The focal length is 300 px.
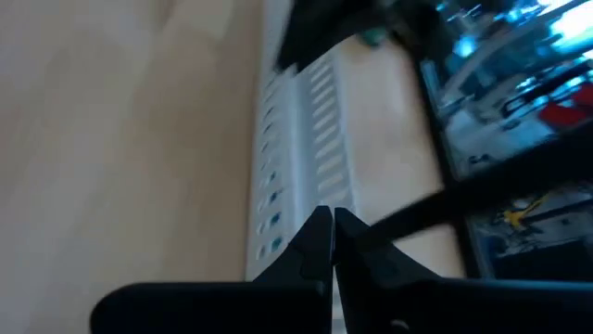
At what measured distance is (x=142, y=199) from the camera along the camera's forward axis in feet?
0.56

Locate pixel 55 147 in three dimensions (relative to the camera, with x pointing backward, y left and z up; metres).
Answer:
(-0.156, 0.127, 0.011)

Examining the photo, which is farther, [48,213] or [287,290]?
[48,213]

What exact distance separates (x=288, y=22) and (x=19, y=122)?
0.17 m

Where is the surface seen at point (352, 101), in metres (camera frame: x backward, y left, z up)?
(-0.349, -0.066, 0.077)

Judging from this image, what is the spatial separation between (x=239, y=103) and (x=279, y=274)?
200 mm

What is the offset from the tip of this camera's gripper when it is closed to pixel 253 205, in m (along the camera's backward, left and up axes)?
(-0.097, 0.040, -0.007)

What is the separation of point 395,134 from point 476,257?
166mm

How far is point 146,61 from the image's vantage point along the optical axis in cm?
20.6

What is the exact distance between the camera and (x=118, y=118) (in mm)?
181

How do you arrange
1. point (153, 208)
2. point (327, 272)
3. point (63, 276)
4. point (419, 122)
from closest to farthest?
1. point (327, 272)
2. point (63, 276)
3. point (153, 208)
4. point (419, 122)

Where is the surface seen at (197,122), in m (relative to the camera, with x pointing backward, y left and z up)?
(-0.213, 0.070, 0.032)

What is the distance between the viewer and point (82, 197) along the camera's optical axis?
15.5cm

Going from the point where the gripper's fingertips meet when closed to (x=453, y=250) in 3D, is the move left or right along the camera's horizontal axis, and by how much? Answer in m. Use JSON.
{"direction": "right", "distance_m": 0.170}

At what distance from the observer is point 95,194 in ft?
0.52

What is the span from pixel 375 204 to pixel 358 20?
0.17 m

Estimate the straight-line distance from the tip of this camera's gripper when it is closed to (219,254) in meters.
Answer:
0.10

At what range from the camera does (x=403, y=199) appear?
1.076 feet

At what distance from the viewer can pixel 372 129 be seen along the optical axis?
1.151ft

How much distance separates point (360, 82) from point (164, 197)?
0.940ft

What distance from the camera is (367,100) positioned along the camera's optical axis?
0.37 m

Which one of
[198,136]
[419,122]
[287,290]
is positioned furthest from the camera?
[419,122]

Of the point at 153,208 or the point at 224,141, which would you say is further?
the point at 224,141

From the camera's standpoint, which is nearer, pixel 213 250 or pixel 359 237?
pixel 359 237

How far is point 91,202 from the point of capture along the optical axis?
15.7cm

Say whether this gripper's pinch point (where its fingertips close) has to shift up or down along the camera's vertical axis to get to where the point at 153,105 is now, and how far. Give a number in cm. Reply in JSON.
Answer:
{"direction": "up", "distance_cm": 6.0}

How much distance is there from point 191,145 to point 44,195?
3.28 inches
